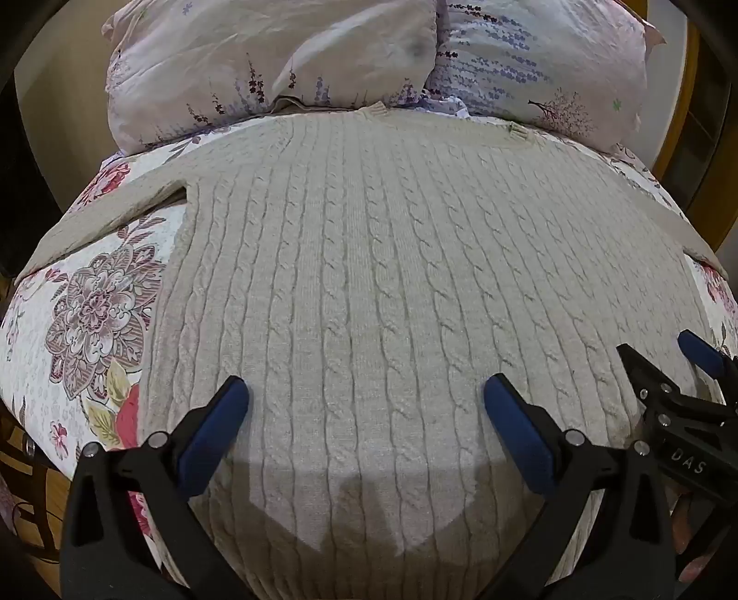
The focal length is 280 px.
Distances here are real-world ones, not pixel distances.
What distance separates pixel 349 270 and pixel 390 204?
0.064m

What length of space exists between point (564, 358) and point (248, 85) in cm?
41.9

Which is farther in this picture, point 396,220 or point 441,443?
point 396,220

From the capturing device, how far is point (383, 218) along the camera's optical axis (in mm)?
167

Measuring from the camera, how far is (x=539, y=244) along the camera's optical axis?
0.159 metres

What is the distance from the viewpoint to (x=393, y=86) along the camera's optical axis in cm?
28.2

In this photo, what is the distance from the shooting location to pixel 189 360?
110 millimetres

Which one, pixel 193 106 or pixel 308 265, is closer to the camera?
pixel 308 265

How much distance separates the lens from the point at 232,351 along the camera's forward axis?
11.4 centimetres

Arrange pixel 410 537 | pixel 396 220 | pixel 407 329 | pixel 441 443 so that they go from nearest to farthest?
pixel 410 537, pixel 441 443, pixel 407 329, pixel 396 220

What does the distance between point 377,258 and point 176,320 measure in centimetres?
11.0

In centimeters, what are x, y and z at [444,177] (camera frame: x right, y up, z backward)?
(5.8, 10.1, -20.1)

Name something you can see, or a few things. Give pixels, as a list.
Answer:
- cream cable-knit sweater [369, 259]
- floral quilt [92, 314]

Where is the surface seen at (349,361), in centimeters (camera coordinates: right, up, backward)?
(-0.8, -2.2, -11.4)

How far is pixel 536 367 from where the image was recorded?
0.368 ft

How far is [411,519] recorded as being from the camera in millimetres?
79

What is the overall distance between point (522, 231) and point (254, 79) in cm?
35.1

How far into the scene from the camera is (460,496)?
0.275 feet
